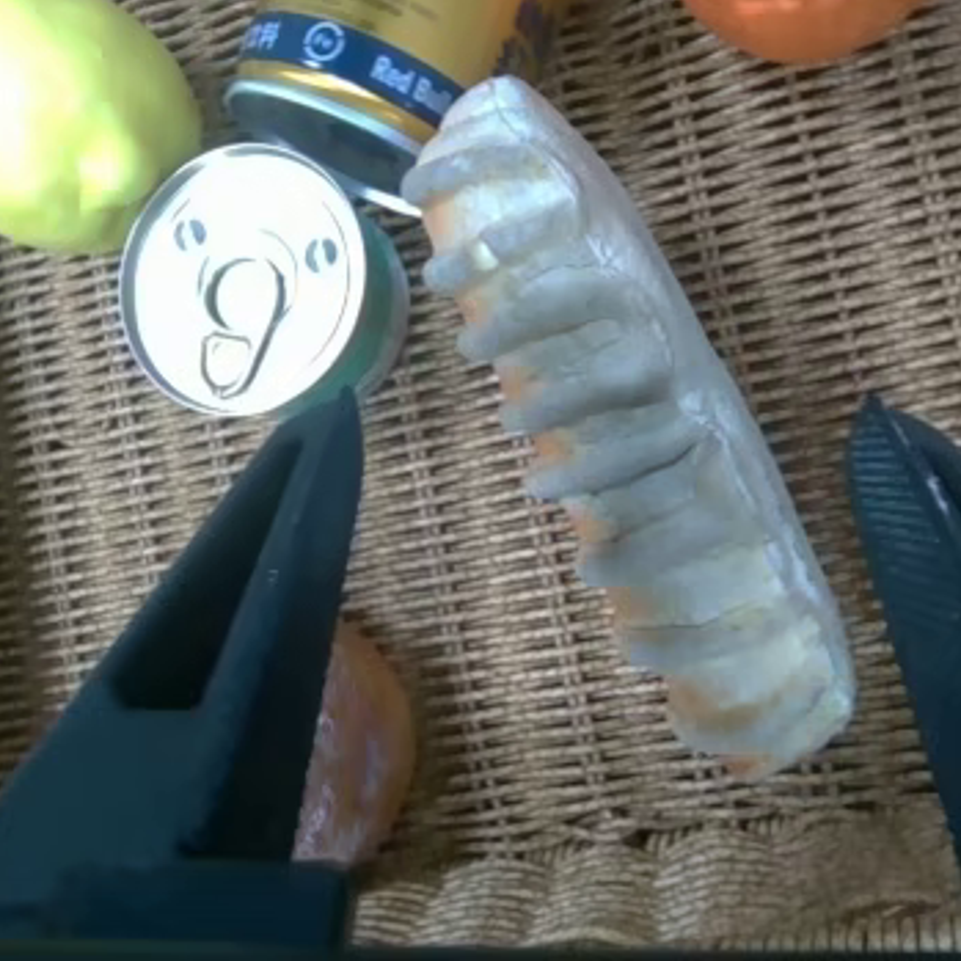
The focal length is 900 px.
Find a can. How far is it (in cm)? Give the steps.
Position in the image: (262, 282)
Endpoints: (119, 279), (406, 279)
Size in pixels = 406 - 119 = 287 px
True size ≈ 7.0 cm
Distance from the camera = focal length * true size / size in pixels = 900 * 7.0 / 287 = 22.0 cm
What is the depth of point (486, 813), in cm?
23.1
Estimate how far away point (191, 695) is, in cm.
8.0
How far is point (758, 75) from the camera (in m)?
0.227
